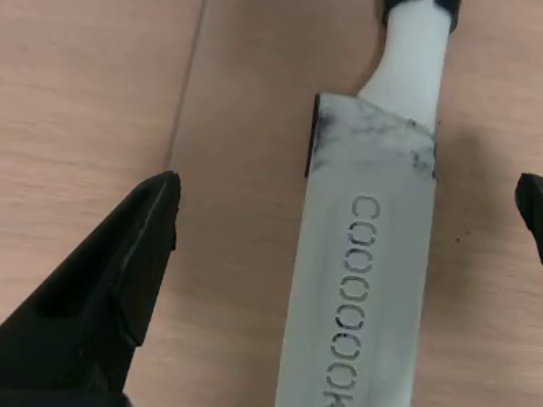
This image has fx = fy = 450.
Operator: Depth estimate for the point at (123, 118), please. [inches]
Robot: 6.6 in.
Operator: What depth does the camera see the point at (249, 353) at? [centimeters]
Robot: 14.4 cm.
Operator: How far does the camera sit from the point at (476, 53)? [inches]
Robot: 6.6 in.
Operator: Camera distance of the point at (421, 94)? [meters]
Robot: 0.148 m.
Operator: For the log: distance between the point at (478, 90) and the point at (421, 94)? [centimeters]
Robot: 3.1 cm.
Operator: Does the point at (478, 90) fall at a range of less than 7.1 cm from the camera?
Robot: No.
